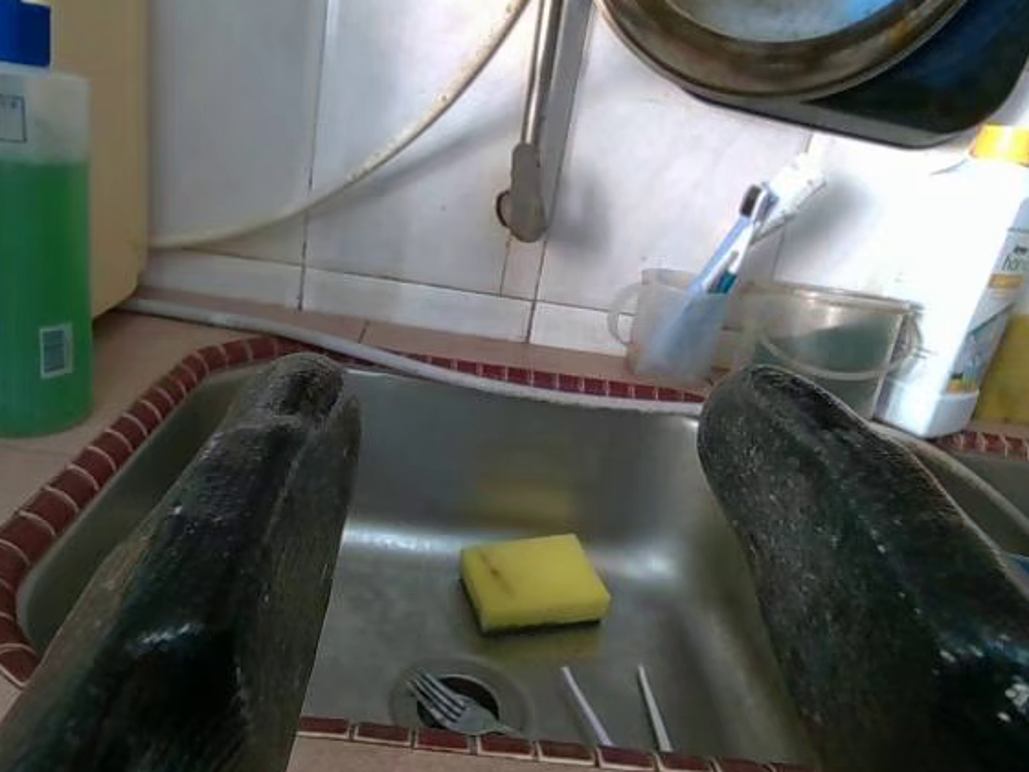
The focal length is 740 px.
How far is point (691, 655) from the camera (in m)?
0.51
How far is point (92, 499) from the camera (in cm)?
33.9
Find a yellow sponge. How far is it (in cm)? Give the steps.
Position in the image: (522, 583)
Endpoints: (467, 591), (598, 575)
Span in pixels = sqrt((598 - 467)^2 + (591 - 575)^2) = 132 px
True span: about 9.9 cm
Distance from the camera = focal length * true span / span in pixels = 740 * 9.9 / 132 = 55.5 cm
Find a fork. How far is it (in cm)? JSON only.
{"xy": [458, 712], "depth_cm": 45.1}
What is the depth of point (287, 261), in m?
0.60
